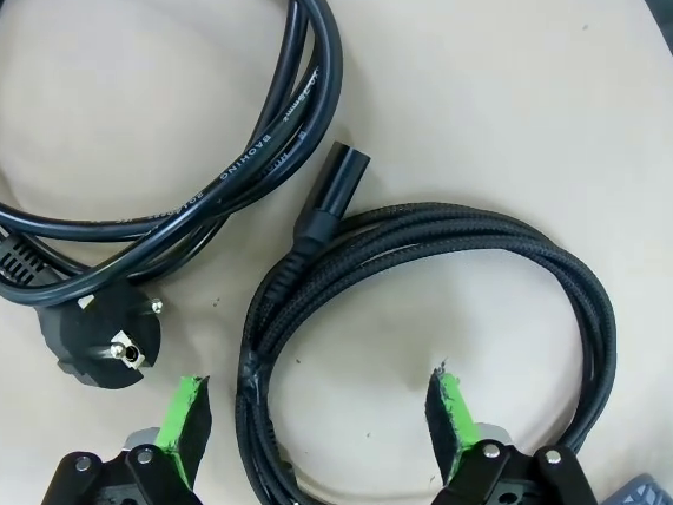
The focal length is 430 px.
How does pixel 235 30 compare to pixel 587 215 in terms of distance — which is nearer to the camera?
pixel 235 30

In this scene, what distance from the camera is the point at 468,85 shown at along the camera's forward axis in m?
0.138

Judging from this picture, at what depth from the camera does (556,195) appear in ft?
0.492

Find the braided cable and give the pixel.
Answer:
[261,341]

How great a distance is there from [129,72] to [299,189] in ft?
0.241

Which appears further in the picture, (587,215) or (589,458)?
(589,458)

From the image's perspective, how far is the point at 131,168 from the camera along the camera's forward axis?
135 millimetres

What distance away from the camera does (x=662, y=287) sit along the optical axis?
166 millimetres

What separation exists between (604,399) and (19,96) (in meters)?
0.269

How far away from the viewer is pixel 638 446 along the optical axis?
0.635ft

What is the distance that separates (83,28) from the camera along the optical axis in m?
0.120

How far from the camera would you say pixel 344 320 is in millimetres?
155

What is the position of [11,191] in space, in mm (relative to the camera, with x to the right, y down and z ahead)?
(-126, -25, 131)

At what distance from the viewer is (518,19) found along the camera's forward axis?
132mm

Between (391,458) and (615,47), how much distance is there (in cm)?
20.3

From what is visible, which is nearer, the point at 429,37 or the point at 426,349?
the point at 429,37

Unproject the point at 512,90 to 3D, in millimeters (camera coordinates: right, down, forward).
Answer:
(64, -59, 139)

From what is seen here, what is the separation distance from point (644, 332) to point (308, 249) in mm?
171
